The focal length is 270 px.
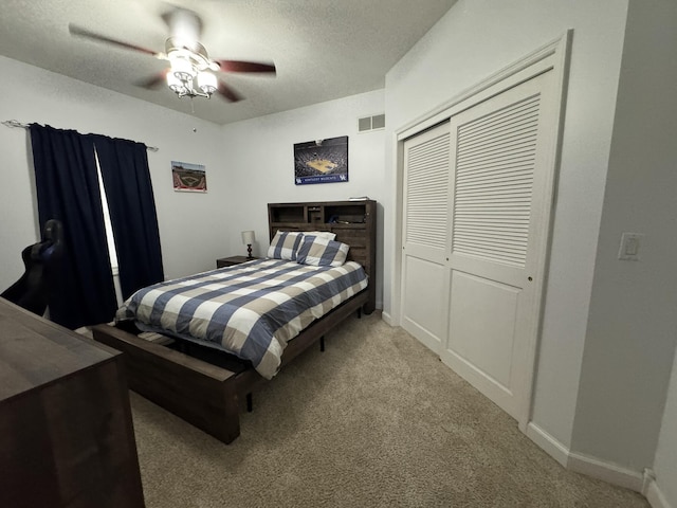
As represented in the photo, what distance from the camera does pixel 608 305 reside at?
1.17 meters

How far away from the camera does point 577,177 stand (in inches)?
47.8

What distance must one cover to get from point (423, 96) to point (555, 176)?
4.46 ft

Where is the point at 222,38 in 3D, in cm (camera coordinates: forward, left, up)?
(216, 94, 175)

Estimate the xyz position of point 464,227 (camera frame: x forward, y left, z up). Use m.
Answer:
(1.92, -0.91, 0.19)

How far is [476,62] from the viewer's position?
66.6 inches

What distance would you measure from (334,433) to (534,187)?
1735 mm

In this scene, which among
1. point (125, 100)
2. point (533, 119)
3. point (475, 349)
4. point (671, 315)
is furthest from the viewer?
point (125, 100)

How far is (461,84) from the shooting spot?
5.96 feet

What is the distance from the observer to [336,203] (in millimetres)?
3262

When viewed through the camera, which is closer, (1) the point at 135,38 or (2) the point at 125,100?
(1) the point at 135,38

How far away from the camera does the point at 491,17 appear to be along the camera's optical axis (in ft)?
5.16

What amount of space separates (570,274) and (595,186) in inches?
15.8

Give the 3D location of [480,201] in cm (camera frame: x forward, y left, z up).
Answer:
(178, -95, 35)

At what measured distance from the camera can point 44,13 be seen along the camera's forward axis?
1.85m

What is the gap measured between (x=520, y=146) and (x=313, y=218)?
2.43m

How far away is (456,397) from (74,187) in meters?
3.98

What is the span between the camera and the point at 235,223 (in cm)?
444

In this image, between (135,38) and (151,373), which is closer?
(151,373)

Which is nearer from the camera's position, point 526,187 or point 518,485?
point 518,485

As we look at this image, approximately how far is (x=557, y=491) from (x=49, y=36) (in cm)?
437

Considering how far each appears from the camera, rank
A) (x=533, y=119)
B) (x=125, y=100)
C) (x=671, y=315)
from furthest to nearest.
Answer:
(x=125, y=100) → (x=533, y=119) → (x=671, y=315)

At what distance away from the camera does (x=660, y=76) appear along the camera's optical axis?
3.38ft
